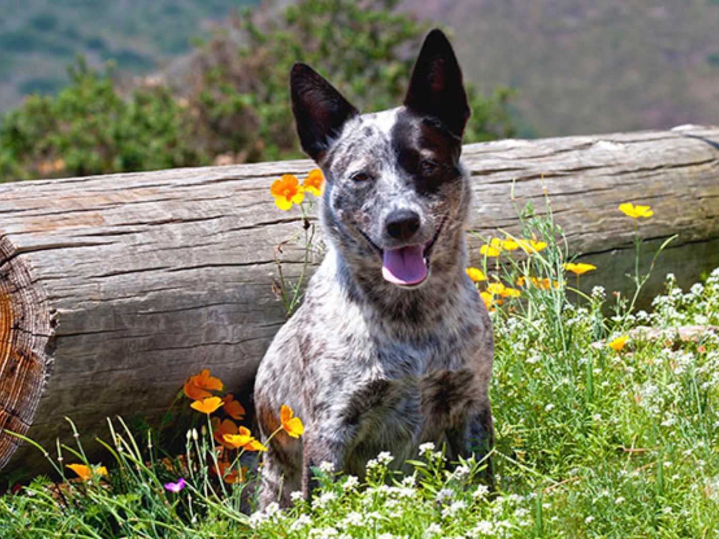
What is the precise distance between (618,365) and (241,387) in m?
1.52

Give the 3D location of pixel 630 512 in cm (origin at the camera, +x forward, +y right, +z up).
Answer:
(291, 80, -72)

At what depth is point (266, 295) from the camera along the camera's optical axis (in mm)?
4069

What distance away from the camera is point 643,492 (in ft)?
9.52

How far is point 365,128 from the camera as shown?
3.30 metres

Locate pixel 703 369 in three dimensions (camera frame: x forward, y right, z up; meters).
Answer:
(3.57, 1.25, -0.36)

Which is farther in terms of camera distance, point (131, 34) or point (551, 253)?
point (131, 34)

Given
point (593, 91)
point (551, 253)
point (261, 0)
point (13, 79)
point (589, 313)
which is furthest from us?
point (13, 79)

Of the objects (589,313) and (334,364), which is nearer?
(334,364)

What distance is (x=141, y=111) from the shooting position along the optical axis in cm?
1168

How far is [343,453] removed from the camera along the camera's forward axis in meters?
3.21

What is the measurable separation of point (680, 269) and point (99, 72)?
35.6 feet

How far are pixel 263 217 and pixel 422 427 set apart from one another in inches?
54.3

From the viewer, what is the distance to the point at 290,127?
11.5 meters

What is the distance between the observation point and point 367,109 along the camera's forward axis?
1084 centimetres

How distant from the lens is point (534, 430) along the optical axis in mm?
3543

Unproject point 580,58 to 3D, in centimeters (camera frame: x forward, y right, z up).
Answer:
(2714, 612, 583)

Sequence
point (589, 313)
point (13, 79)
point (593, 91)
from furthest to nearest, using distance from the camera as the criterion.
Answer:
point (13, 79)
point (593, 91)
point (589, 313)

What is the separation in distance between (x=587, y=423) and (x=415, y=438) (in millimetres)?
650

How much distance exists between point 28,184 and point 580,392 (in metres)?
2.30

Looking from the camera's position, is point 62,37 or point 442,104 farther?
point 62,37

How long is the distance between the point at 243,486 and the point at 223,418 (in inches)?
36.6

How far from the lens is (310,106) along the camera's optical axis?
134 inches
